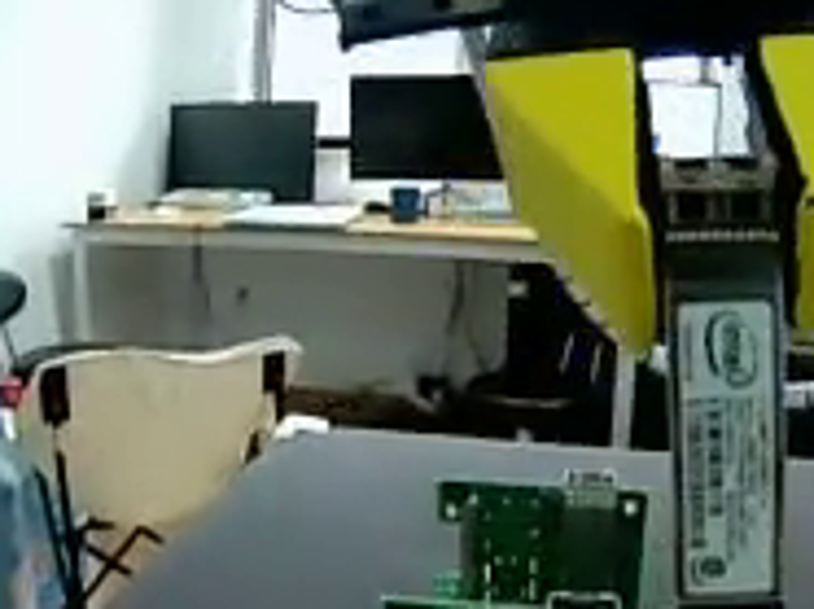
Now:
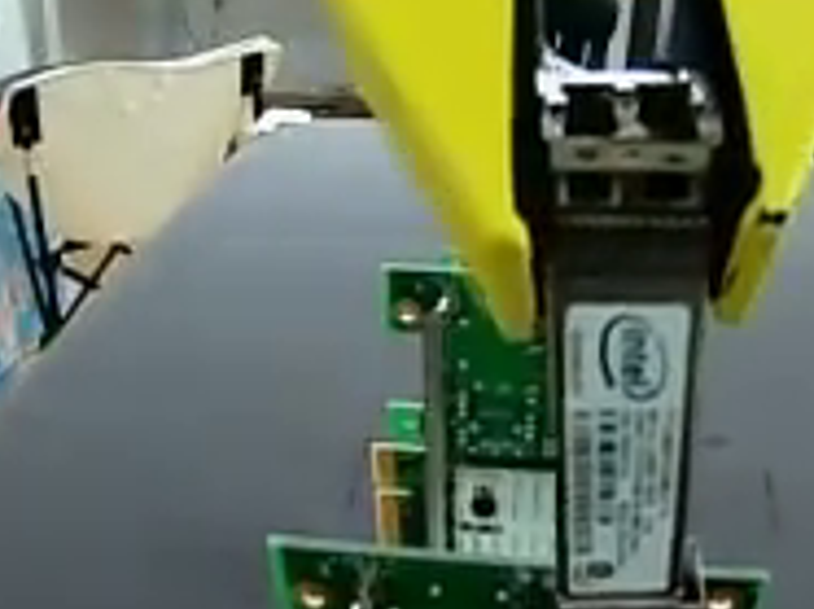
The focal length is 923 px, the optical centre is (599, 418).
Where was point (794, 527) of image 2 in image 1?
out of view
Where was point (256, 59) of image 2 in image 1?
[277, 357]
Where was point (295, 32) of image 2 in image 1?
[315, 333]
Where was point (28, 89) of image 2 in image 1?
[57, 368]
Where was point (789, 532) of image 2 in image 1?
out of view
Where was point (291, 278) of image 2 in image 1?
[308, 581]
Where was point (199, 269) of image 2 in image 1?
[222, 567]
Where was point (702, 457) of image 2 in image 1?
out of view
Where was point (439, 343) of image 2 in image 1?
out of view
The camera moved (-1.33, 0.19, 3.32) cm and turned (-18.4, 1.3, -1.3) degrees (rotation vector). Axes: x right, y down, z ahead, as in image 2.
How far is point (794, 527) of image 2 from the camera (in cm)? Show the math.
Same point in image 1: out of view, so can't triangulate
Depth by eye ≈ 34.9 cm
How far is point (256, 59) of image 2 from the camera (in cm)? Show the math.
Same point in image 1: (277, 357)
Lens distortion: too large to triangulate
Depth by eye ≈ 132.2 cm
